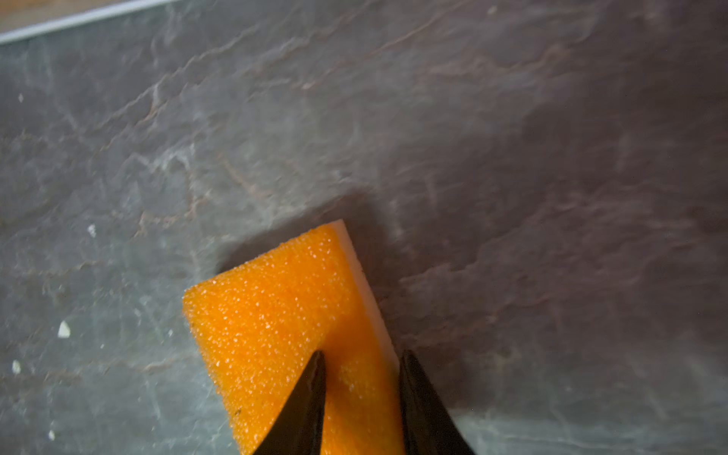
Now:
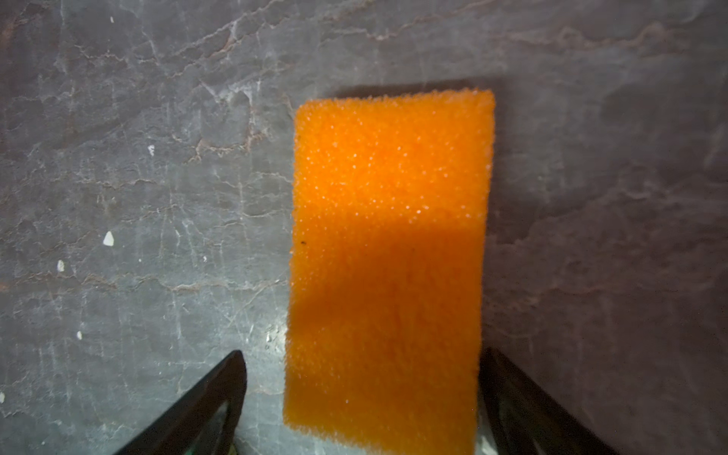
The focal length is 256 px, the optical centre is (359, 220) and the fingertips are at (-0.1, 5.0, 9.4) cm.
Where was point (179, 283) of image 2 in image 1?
[148, 363]
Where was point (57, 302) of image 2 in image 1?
[20, 406]
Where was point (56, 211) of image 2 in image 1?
[2, 310]
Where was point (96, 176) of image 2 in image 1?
[36, 266]
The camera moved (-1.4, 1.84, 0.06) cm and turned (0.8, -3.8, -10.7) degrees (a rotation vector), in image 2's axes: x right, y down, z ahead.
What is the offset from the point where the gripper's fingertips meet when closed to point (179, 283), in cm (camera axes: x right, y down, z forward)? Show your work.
Same point in image 1: (148, 363)
Lens distortion: small, but non-square pixels can throw off triangulation
Estimated depth: about 13.8 cm
Right of the camera: about -9.7 cm
Down from the camera: about 3.2 cm
From the fingertips = (right, down, depth) - fingertips = (-9.7, 3.2, 13.8) - (-0.1, 5.0, 9.4) = (-9.6, -1.8, 4.4) cm
Is that point where the fingertips would close? no
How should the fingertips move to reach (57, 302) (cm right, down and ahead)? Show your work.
Same point in image 1: (20, 406)
Lens distortion: small, but non-square pixels can throw off triangulation
Estimated depth: about 16.6 cm
Right of the camera: about -19.7 cm
Down from the camera: about 5.0 cm
From the fingertips = (right, down, depth) - fingertips = (-19.7, 5.0, 16.6) - (-0.1, 5.0, 9.4) = (-19.6, 0.0, 7.2) cm
Is that point where the fingertips would close? no
